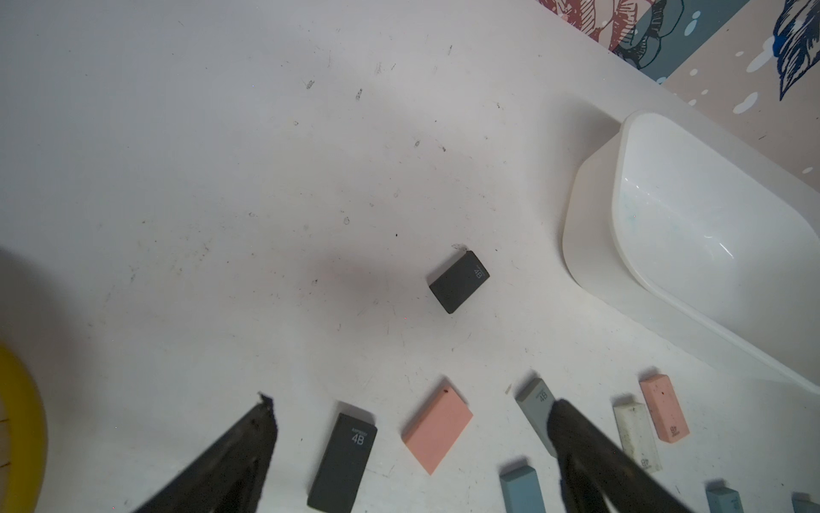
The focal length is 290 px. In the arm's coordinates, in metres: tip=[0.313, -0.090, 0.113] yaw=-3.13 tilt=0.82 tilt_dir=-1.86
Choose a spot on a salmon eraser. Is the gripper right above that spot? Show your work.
Salmon eraser: pixel (431, 435)
Going straight down, the gripper lands at: (360, 381)
Gap right in the picture ≈ 0.045 m
Gap up in the picture ≈ -0.031 m
Picture right, in the arm's axes = (cos(yaw), sin(yaw)) = (cos(-3.13), sin(-3.13)) = (-1.000, -0.012)
Picture up, in the arm's axes = (-sin(yaw), cos(yaw)) = (0.012, -1.000)
Move = gap right × picture right + gap up × picture up = 0.045 × (-1.000, -0.012) + (-0.031) × (0.012, -1.000) = (-0.045, 0.030) m
Target = tip + move = (0.313, -0.090) + (-0.045, 0.030) = (0.268, -0.060) m
Length of the move = √((-0.045)² + 0.030²) = 0.054 m
Lined up (within 0.02 m)? 0.054 ≥ 0.02, so no
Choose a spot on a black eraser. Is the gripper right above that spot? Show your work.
Black eraser: pixel (462, 278)
Going straight down, the gripper lands at: (360, 381)
Gap right in the picture ≈ 0.073 m
Gap up in the picture ≈ 0.066 m
Picture right, in the arm's axes = (cos(yaw), sin(yaw)) = (cos(-3.13), sin(-3.13)) = (-1.000, -0.012)
Picture up, in the arm's axes = (-sin(yaw), cos(yaw)) = (0.012, -1.000)
Move = gap right × picture right + gap up × picture up = 0.073 × (-1.000, -0.012) + 0.066 × (0.012, -1.000) = (-0.072, -0.067) m
Target = tip + move = (0.313, -0.090) + (-0.072, -0.067) = (0.241, -0.157) m
Length of the move = √((-0.072)² + (-0.067)²) = 0.098 m
Lined up (within 0.02 m)? 0.098 ≥ 0.02, so no
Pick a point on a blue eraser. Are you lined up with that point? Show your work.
Blue eraser: pixel (519, 482)
Going straight down, the gripper lands at: (360, 381)
Gap right in the picture ≈ 0.107 m
Gap up in the picture ≈ -0.060 m
Picture right, in the arm's axes = (cos(yaw), sin(yaw)) = (cos(-3.13), sin(-3.13)) = (-1.000, -0.012)
Picture up, in the arm's axes = (-sin(yaw), cos(yaw)) = (0.012, -1.000)
Move = gap right × picture right + gap up × picture up = 0.107 × (-1.000, -0.012) + (-0.060) × (0.012, -1.000) = (-0.108, 0.059) m
Target = tip + move = (0.313, -0.090) + (-0.108, 0.059) = (0.205, -0.031) m
Length of the move = √((-0.108)² + 0.059²) = 0.123 m
Lined up (within 0.02 m)? 0.123 ≥ 0.02, so no
